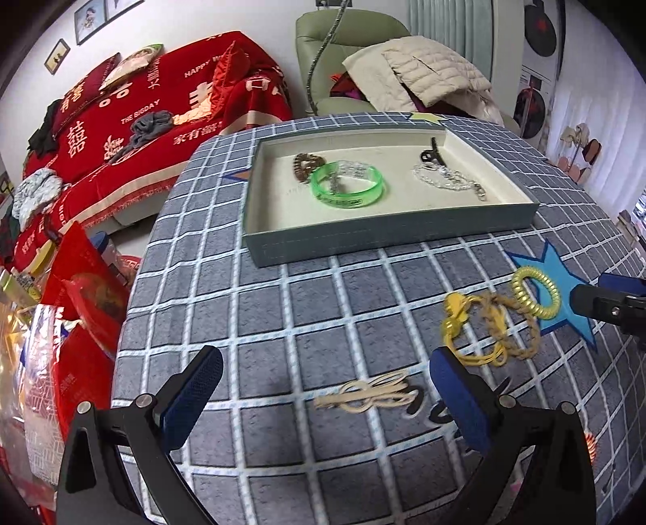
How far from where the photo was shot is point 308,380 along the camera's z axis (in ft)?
0.456

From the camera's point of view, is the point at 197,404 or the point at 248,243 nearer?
the point at 197,404

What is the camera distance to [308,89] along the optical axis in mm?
714

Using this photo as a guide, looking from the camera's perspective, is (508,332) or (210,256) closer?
(508,332)

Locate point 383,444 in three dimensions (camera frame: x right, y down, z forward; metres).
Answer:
(0.032, 0.092, 0.112)

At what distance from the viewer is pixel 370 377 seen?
0.137 metres

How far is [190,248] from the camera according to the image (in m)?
0.219

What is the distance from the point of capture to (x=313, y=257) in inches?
7.74

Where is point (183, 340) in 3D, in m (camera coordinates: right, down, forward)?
(-0.105, 0.047, 0.158)

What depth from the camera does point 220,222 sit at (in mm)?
240

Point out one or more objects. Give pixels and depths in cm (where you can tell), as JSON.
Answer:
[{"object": "red-covered sofa", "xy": [133, 120]}, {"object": "shallow grey-green tray", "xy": [387, 236], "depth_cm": 19.1}, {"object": "green bangle", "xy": [347, 189]}, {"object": "brown coil tie", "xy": [306, 163]}, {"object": "gold spiral ring", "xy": [535, 291]}, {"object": "clear chain bracelet", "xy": [448, 179]}]

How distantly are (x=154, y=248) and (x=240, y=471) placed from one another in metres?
0.231

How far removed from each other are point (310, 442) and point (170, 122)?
1516mm

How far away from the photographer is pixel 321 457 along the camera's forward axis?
110mm

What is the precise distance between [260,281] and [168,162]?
3.391 feet

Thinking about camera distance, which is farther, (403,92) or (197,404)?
(403,92)

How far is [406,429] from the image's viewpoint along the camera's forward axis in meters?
0.115

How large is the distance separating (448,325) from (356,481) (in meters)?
0.110
